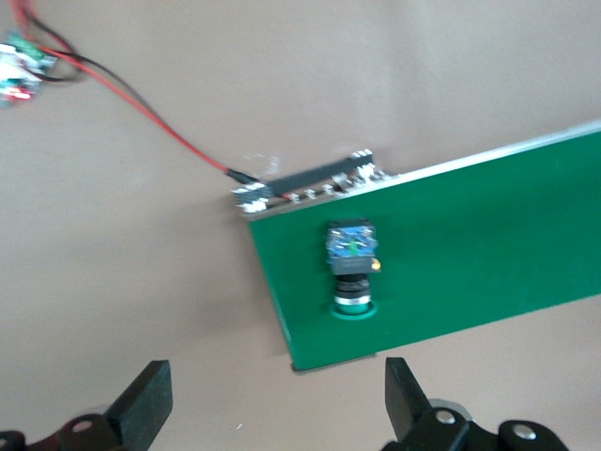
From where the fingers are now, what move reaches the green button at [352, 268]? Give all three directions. Right by 2.0in / up by 0.8in / forward by 5.3in
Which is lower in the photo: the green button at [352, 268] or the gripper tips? The gripper tips
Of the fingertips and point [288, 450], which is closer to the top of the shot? The fingertips
